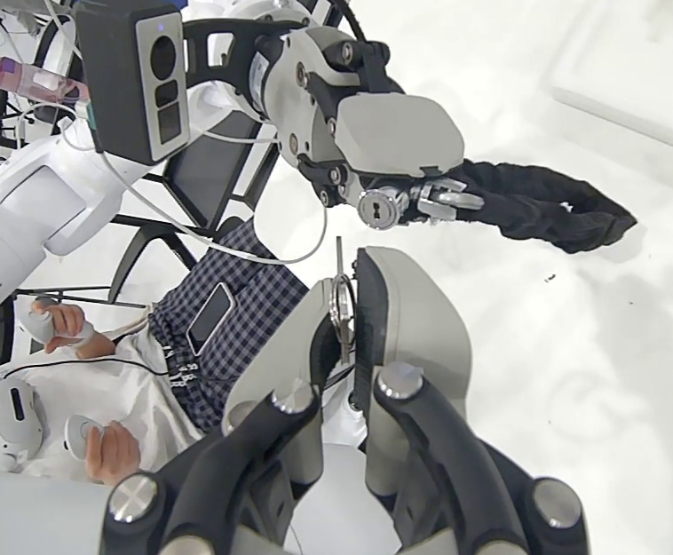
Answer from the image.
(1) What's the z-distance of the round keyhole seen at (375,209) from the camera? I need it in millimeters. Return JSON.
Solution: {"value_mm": 177}
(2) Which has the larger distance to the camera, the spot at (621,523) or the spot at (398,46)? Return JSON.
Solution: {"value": "spot at (398,46)"}
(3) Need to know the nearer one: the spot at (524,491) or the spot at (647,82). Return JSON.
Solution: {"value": "spot at (524,491)"}
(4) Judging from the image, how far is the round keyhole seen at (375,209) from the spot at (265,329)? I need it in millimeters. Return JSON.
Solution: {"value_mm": 651}
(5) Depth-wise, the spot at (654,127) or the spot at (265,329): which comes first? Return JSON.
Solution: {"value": "spot at (654,127)"}
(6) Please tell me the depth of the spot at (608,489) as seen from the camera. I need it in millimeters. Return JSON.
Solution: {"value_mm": 392}
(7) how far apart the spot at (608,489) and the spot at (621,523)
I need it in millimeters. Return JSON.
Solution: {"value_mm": 33}
